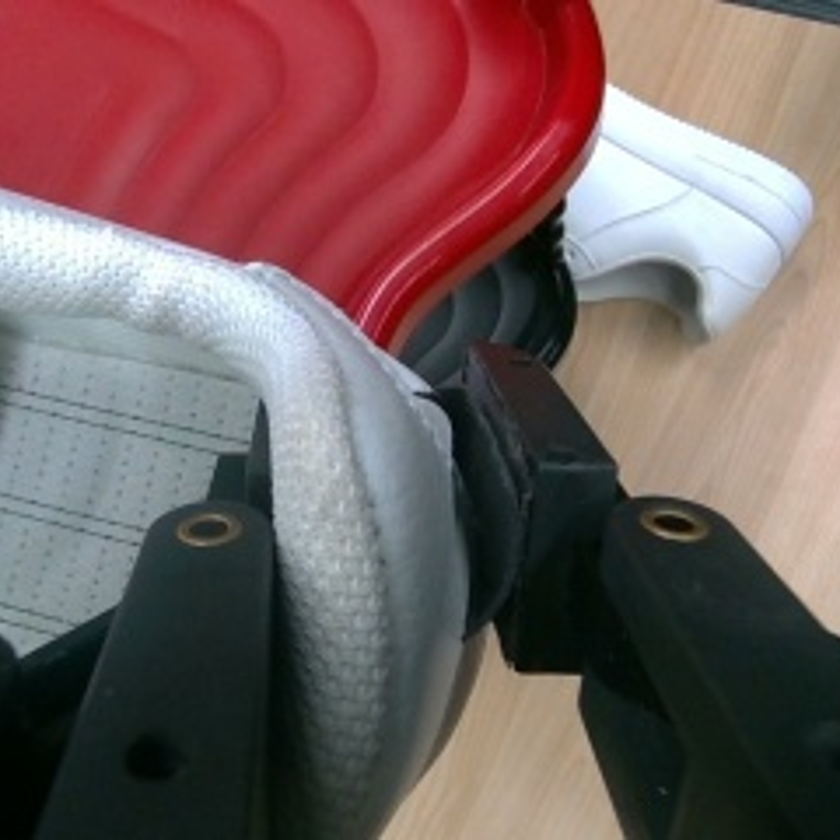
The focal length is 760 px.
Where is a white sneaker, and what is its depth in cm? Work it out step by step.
Location: (687, 211)
Edge pixels: (642, 296), (716, 137)
Size in the image = sqrt((716 - 642)**2 + (296 - 137)**2) = 175 px
Physical size ~ 10.4 cm
Distance = focal length * physical size / size in the image = 760 * 10.4 / 175 = 45.2 cm
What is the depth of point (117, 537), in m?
0.150
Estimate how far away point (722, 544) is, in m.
0.073
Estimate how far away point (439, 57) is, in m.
0.235
